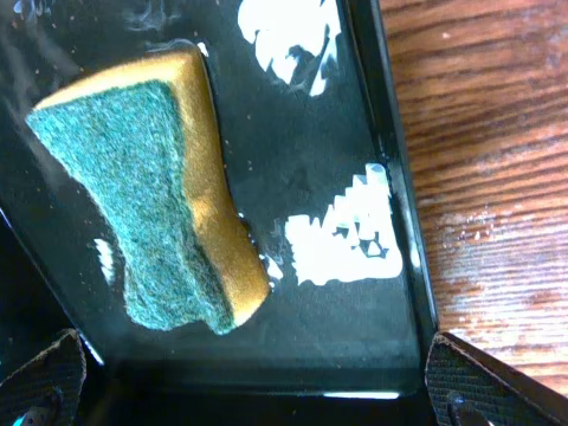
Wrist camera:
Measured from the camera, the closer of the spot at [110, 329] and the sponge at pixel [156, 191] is the sponge at pixel [156, 191].
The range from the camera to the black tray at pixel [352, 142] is 4.8 in.
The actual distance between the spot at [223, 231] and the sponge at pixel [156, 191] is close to 1.1 in.
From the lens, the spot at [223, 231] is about 5.1 in away.
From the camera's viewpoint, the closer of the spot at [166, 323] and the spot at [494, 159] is the spot at [494, 159].
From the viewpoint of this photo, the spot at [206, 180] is 4.8 in away.
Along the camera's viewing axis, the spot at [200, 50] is 4.6 in out.
